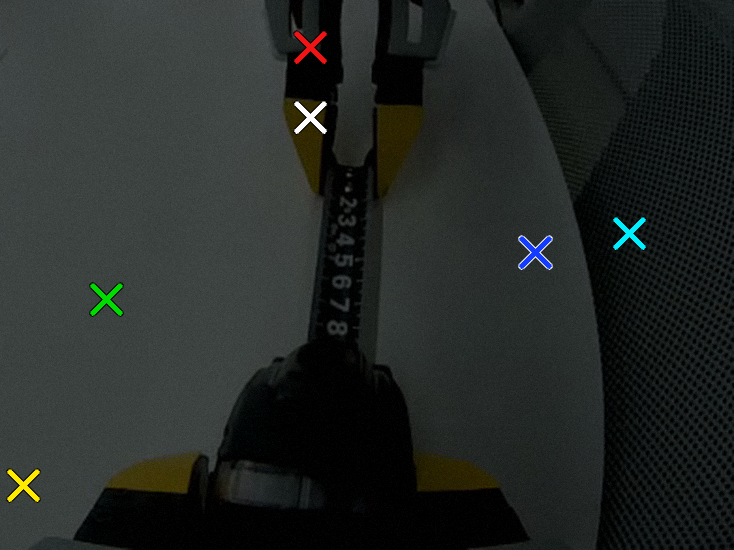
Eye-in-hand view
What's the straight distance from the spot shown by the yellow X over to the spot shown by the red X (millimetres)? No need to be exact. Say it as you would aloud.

two hundred fifty-nine millimetres

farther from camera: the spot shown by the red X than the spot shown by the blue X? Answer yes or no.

no

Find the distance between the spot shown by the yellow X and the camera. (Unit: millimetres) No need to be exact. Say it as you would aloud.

one hundred twenty-one millimetres

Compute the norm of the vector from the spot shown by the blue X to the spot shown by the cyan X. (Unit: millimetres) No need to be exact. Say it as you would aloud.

seventy-one millimetres

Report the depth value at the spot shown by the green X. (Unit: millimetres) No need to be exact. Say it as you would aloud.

one hundred seventy millimetres

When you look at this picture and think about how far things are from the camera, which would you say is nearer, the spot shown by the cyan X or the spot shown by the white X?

the spot shown by the white X

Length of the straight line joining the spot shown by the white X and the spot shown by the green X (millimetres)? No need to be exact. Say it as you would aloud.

one hundred thirty-seven millimetres

